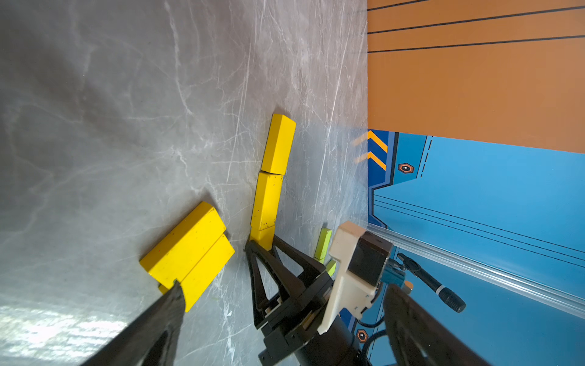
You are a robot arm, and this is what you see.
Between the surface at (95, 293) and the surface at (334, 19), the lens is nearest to the surface at (95, 293).
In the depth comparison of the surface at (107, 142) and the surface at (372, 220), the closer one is the surface at (107, 142).
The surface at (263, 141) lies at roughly 221 millimeters from the camera.
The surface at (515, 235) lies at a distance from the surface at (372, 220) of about 454 millimeters.
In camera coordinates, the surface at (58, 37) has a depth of 92 millimeters.
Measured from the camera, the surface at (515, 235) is 612 millimeters away.
